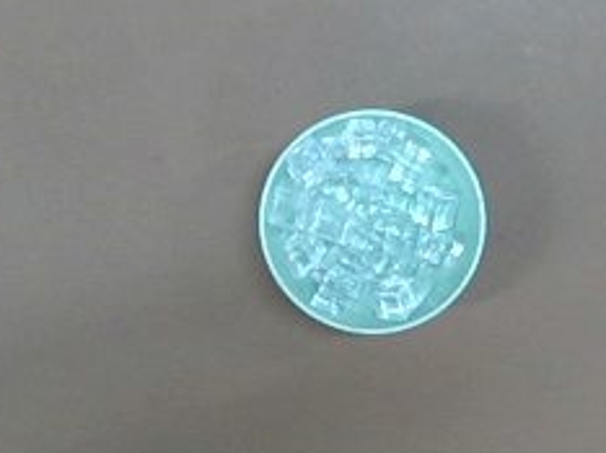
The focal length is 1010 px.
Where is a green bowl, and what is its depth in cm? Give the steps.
Pixel: (449, 278)
Edge pixels: (257, 221), (485, 221)
Size in pixels = 485 - 257 = 228 px
True size: about 13.6 cm
Depth = focal length * true size / size in pixels = 1010 * 13.6 / 228 = 60.2 cm
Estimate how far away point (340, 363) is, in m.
0.657
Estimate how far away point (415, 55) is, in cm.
63.6
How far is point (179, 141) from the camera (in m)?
0.641
